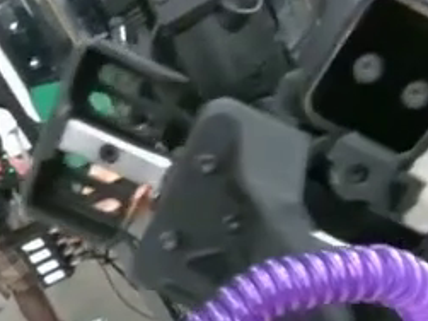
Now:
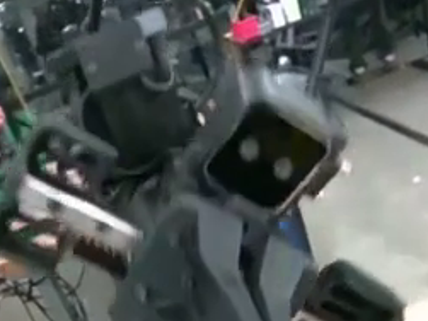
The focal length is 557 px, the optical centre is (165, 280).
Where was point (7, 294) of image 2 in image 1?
[84, 257]
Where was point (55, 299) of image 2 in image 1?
[131, 261]
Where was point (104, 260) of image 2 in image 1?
moved
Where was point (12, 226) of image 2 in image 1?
moved
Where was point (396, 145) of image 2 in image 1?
out of view
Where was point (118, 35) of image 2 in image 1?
out of view
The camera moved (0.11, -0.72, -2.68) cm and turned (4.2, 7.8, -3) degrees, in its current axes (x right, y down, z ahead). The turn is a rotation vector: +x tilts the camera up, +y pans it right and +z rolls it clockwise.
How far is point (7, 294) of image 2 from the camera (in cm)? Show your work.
In image 1: (84, 257)
Lens distortion: small
With the camera's turn undone = (84, 257) rotated by (-4.2, -7.8, 3) degrees = (5, 291)
Shift in y = 291 - 294 = -3 px, too small to triangulate
Depth ~ 182.6 cm
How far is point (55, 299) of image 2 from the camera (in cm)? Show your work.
In image 1: (131, 261)
Lens distortion: small
With the camera's turn undone = (131, 261) rotated by (-4.2, -7.8, 3) degrees = (54, 298)
Shift in x = 54 - 55 = -1 px, too small to triangulate
Depth ~ 178.0 cm
